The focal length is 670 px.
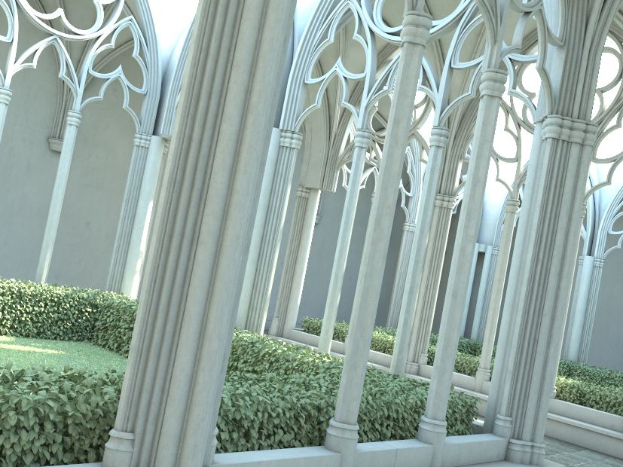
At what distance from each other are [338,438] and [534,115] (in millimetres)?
4561

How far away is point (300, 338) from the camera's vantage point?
52.0 feet

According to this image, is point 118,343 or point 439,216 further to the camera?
point 439,216

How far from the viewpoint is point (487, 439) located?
671cm

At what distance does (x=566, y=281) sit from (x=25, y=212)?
1292 cm

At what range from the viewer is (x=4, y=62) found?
15.2 metres

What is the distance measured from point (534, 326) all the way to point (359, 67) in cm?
1002

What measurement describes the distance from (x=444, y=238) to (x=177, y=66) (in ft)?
20.6

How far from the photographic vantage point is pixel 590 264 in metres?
19.8

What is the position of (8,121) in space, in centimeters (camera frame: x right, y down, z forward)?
(-697, -257, 1540)

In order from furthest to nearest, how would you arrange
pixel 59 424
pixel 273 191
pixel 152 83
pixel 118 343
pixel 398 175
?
pixel 152 83
pixel 118 343
pixel 273 191
pixel 398 175
pixel 59 424

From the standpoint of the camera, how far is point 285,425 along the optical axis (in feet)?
17.1

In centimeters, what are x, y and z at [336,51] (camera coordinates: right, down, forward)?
(56, -413, 1528)

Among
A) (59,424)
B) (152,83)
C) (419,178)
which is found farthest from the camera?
(419,178)

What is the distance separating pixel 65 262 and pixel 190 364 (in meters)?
14.0

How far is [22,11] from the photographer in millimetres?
11416

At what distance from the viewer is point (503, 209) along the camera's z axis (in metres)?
22.2

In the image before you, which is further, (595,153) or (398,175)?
(595,153)

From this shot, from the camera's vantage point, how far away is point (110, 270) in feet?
42.5

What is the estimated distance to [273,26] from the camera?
392 cm

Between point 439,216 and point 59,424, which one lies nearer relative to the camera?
point 59,424

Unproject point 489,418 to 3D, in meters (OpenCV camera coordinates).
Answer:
(1.96, 2.04, 7.35)

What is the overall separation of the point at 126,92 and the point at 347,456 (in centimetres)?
977
